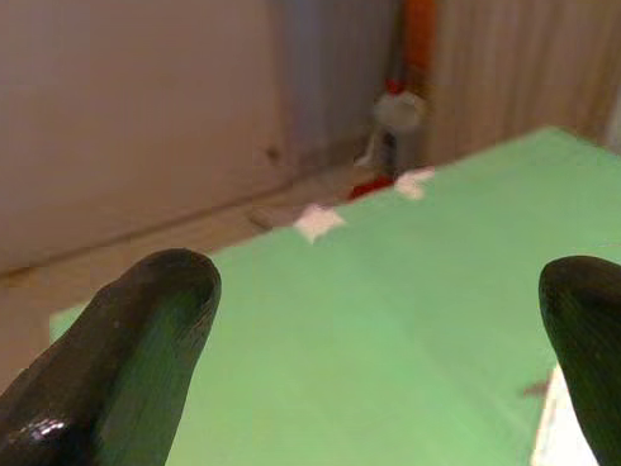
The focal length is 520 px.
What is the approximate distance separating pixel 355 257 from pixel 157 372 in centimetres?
40.5

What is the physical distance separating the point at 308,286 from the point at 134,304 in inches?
14.73

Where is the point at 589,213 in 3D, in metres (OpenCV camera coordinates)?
(0.283, -0.020, 0.506)

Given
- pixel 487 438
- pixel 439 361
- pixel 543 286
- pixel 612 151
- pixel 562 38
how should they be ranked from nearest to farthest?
pixel 543 286
pixel 487 438
pixel 439 361
pixel 612 151
pixel 562 38

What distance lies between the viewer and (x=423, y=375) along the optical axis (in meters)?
0.369

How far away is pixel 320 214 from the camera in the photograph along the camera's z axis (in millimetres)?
529

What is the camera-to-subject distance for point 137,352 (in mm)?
69

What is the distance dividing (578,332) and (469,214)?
1.464 feet

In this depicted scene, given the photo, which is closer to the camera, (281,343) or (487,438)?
(487,438)

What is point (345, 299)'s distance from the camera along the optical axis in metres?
0.433

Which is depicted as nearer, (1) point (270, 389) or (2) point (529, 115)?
(1) point (270, 389)

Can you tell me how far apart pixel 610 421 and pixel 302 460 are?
281 mm

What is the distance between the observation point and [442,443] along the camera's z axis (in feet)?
1.072

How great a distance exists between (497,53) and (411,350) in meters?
0.681

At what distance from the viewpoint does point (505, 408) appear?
1.123ft

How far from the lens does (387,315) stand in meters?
0.416

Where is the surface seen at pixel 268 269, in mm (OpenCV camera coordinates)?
(-37, 33, 469)

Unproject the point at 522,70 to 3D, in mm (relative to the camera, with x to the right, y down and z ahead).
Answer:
(358, -274, 845)

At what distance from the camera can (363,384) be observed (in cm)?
36.7

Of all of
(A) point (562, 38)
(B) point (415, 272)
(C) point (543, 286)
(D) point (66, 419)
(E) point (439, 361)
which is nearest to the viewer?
(D) point (66, 419)

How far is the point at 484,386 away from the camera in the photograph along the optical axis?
1.171ft

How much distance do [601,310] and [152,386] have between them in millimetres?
68
